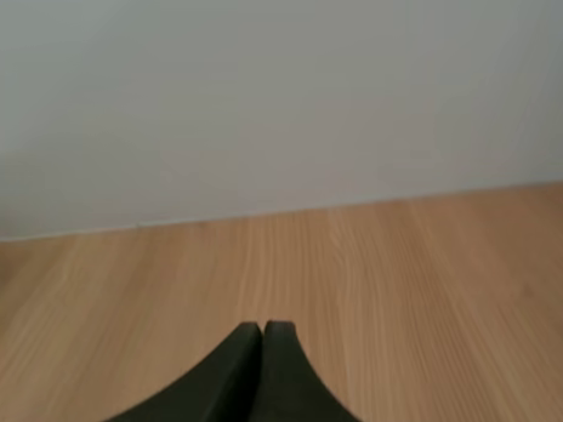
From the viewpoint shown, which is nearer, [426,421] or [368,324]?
[426,421]

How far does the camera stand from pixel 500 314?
1.049ft

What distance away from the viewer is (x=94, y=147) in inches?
18.55

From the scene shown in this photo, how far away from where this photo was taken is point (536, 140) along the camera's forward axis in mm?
458

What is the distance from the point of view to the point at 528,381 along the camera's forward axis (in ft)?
0.879

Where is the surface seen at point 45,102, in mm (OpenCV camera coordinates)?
(-217, -100, 450)

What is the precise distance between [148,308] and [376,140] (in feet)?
0.856

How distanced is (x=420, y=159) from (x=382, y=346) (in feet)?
0.744

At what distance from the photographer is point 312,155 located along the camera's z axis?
471 millimetres

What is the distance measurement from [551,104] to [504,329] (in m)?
0.253

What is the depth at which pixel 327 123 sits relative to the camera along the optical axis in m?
0.453

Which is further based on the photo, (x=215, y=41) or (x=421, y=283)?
(x=215, y=41)

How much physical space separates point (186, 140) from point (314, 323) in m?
0.226

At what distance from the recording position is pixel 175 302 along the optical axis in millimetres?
389

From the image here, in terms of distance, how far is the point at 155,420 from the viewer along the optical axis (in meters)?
0.066

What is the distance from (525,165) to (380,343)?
11.11 inches

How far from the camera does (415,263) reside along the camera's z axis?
0.388m

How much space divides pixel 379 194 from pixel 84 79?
11.97 inches

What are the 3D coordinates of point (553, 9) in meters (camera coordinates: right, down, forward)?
(0.241, -0.179, 0.395)

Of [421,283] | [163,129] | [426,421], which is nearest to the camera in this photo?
[426,421]

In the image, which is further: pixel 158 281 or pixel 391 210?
pixel 391 210

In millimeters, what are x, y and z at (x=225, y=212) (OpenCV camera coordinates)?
(-59, 2, 505)

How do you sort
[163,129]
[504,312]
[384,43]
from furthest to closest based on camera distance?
[163,129] → [384,43] → [504,312]
